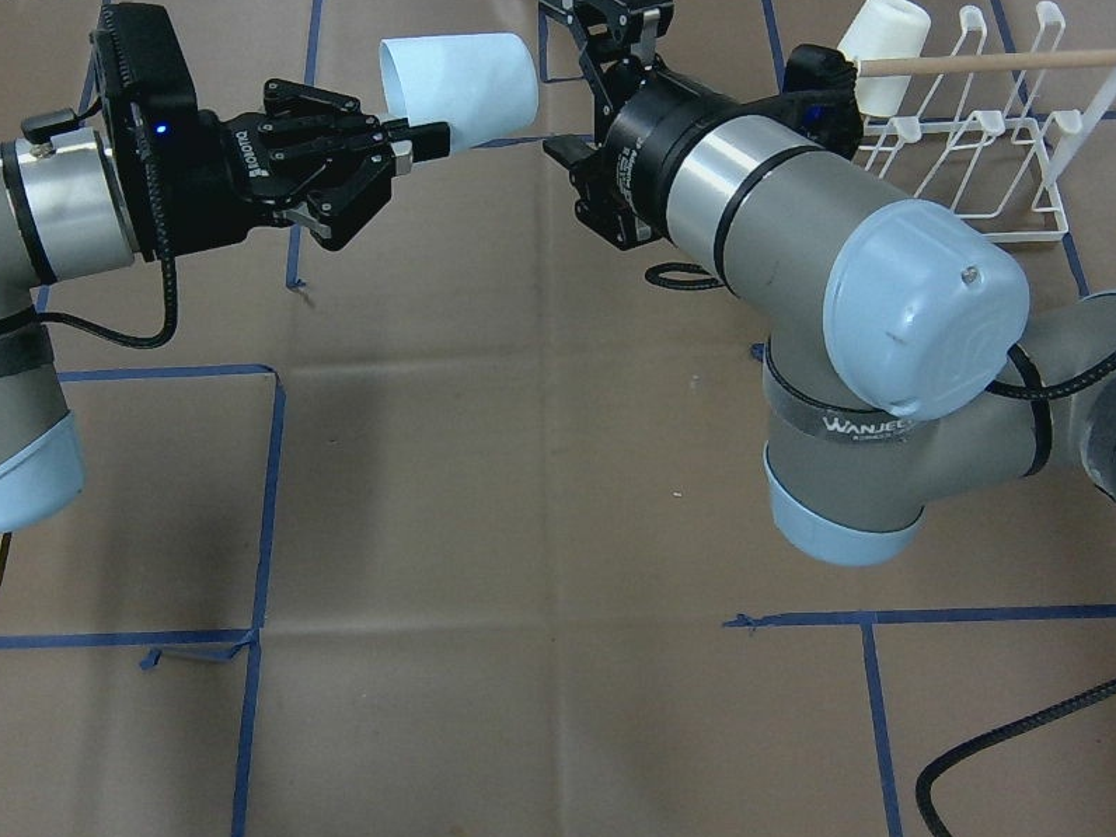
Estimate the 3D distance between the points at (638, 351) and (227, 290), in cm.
39.5
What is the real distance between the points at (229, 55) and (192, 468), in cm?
46.5
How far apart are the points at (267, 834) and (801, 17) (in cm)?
91.8
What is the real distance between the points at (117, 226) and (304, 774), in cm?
46.0
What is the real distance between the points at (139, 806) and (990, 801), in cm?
63.7
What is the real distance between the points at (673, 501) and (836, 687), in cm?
19.0
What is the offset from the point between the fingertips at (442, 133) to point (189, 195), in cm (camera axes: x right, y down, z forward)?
-12.4, 5.1, -7.8
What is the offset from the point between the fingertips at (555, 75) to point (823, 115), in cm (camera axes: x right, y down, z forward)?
13.3, 5.2, -10.2
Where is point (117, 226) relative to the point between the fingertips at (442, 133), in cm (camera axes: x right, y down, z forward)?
-15.8, 6.8, -8.6
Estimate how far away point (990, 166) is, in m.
0.935
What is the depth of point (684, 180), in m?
0.448
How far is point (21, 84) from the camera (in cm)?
105.2
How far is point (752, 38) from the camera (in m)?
1.027
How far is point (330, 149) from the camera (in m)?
0.540
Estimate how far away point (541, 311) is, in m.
0.905
